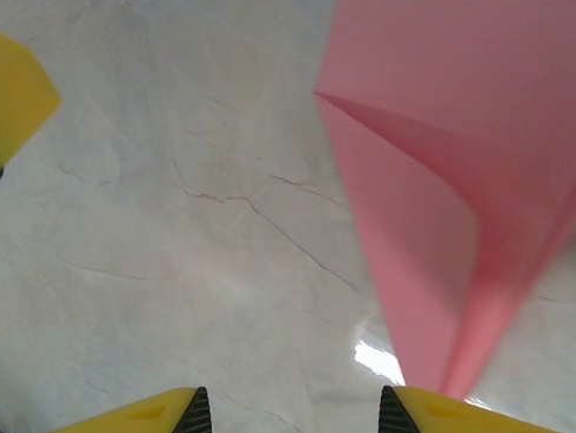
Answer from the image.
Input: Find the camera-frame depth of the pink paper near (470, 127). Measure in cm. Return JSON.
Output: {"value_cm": 14.2}
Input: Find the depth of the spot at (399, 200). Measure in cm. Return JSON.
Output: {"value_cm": 15.7}
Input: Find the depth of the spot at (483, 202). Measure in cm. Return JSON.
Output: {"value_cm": 14.2}
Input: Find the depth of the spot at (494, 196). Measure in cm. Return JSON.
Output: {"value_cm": 14.0}
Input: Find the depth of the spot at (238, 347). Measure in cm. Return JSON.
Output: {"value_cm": 20.1}
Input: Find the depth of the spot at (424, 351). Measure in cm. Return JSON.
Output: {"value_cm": 15.5}
